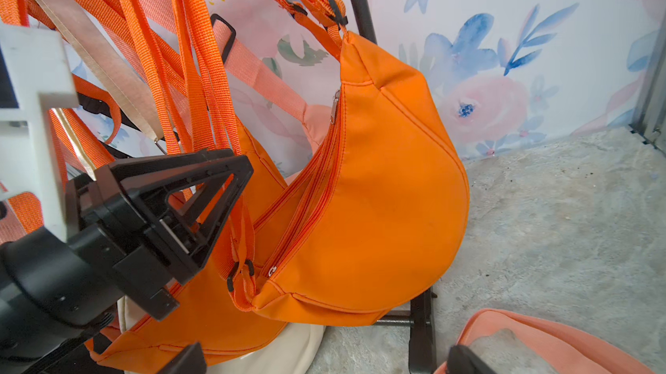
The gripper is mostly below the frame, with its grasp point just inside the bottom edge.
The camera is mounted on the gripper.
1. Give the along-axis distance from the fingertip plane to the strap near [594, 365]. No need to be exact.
10 cm.
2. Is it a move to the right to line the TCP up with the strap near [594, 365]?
Yes.
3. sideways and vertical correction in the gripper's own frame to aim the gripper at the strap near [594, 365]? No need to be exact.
Right by 24 cm; down by 14 cm.
